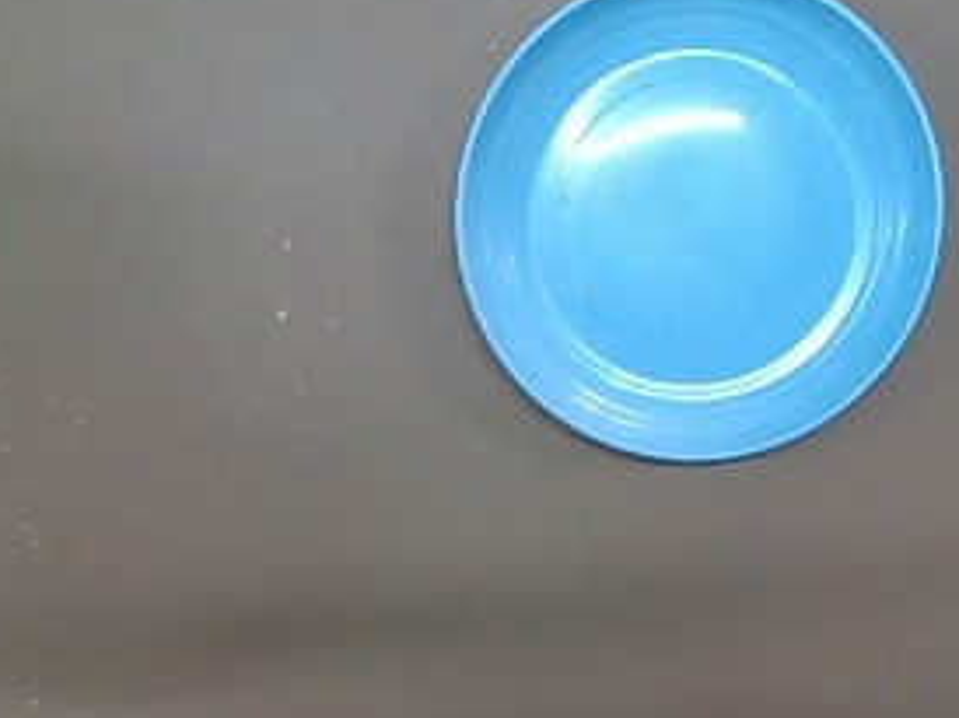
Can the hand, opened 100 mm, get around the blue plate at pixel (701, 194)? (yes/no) no
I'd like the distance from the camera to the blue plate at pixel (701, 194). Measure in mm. 567
